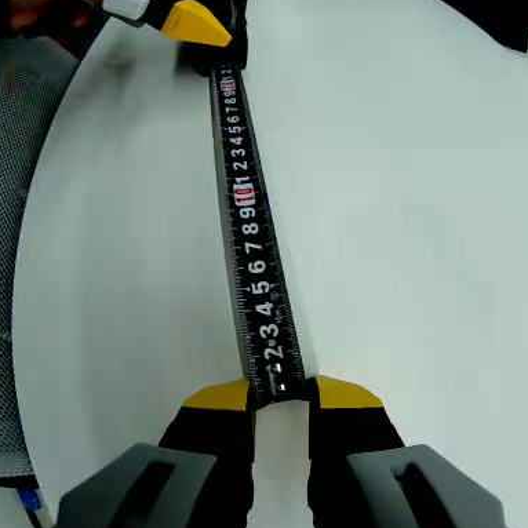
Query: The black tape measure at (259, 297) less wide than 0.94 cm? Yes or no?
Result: No
